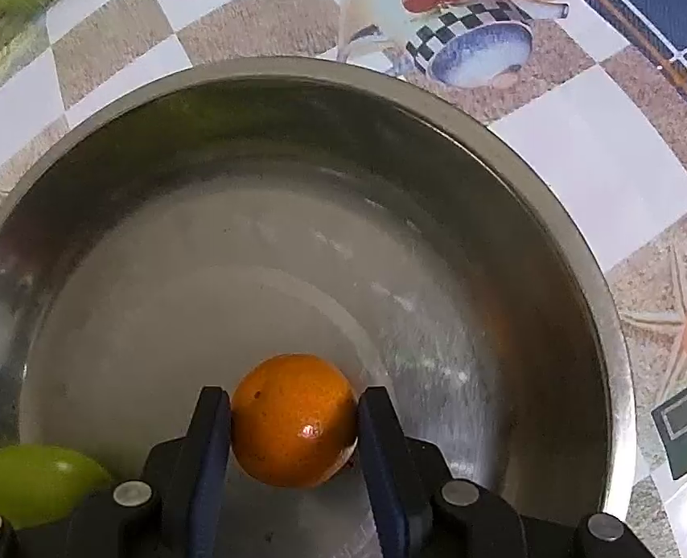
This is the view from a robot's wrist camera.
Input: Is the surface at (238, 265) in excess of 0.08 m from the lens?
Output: Yep
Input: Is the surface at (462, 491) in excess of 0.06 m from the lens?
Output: Yep
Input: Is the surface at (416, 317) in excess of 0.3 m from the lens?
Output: Nope
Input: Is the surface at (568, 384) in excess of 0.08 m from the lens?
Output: Yep
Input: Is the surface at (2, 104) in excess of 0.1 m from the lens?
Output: Yep
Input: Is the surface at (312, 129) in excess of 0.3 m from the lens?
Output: Nope
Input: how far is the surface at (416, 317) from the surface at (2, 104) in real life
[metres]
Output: 0.252 m
